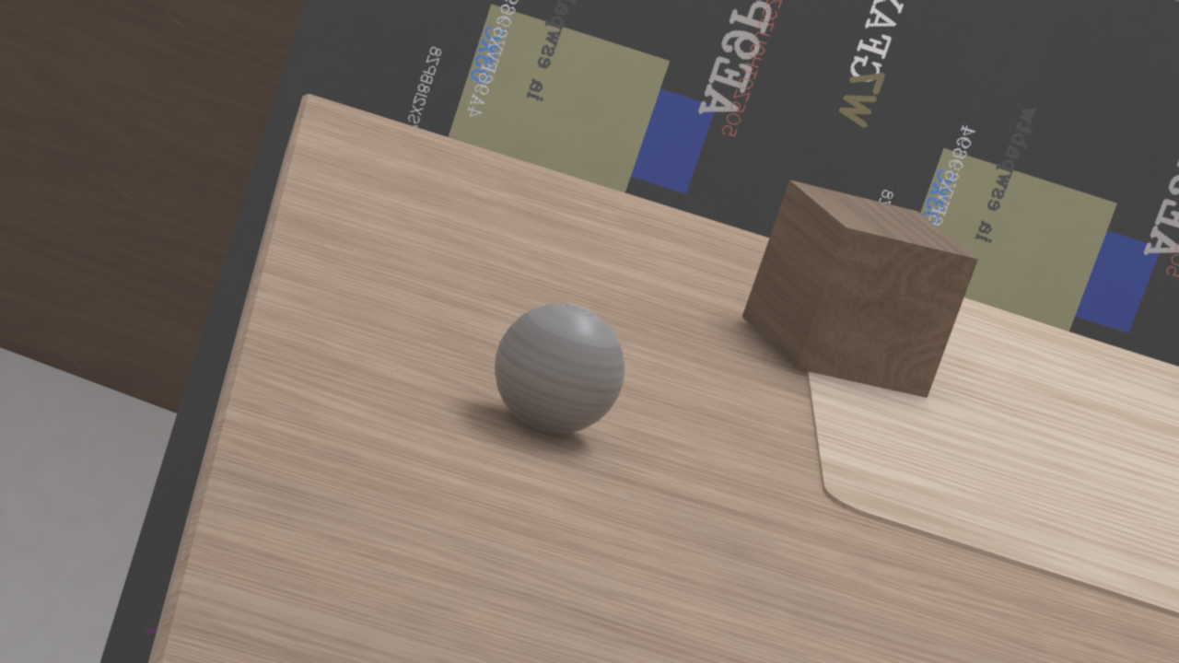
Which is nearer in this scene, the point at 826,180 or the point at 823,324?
the point at 823,324

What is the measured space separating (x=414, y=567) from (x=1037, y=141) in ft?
3.082

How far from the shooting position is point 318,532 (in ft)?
3.028

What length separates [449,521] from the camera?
38.04 inches

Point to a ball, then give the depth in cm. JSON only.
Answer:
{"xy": [559, 368], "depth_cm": 105.5}

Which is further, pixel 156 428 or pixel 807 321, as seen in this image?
pixel 156 428

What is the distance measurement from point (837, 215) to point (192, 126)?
269.7 centimetres

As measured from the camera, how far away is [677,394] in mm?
1168

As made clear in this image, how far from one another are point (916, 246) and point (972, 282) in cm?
58.7

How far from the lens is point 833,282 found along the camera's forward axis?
1237 millimetres

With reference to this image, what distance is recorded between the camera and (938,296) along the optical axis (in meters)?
1.253

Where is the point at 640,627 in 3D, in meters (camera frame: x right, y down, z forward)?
(0.014, 0.079, 0.934)

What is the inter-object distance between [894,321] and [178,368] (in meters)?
2.753

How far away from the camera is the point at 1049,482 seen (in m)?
1.209

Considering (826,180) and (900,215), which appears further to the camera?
(826,180)

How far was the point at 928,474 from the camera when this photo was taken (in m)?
1.167

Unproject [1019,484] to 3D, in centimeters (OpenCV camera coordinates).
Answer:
(14.6, 5.2, 119.2)

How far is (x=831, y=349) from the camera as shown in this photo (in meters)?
1.246
